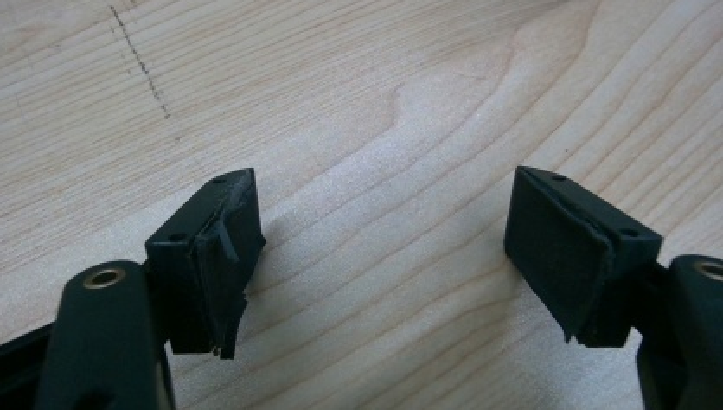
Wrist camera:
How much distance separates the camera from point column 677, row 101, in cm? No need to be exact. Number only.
13
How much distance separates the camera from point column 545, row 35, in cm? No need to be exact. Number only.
14
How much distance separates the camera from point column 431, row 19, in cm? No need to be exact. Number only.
14
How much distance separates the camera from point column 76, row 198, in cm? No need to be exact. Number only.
11
